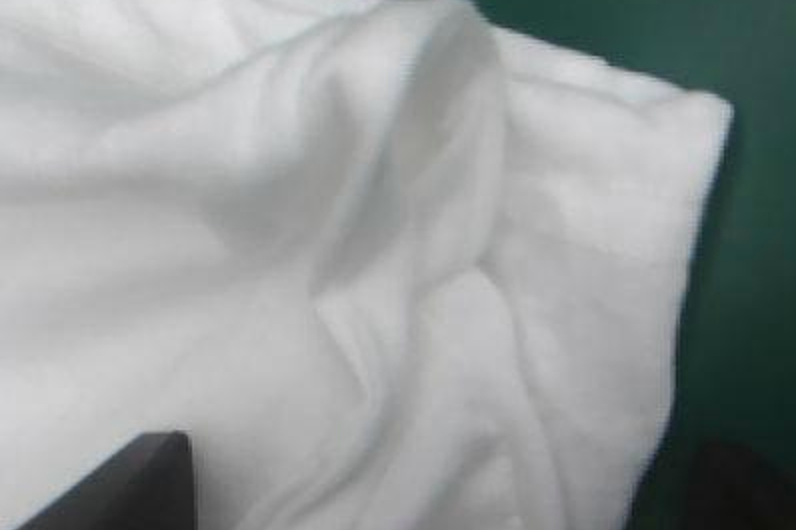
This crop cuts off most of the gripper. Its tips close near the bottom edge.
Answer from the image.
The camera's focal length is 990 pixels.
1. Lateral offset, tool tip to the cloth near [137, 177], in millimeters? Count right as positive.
-39
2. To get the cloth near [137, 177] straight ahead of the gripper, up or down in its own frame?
up
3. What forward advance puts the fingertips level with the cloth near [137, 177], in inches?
0.7
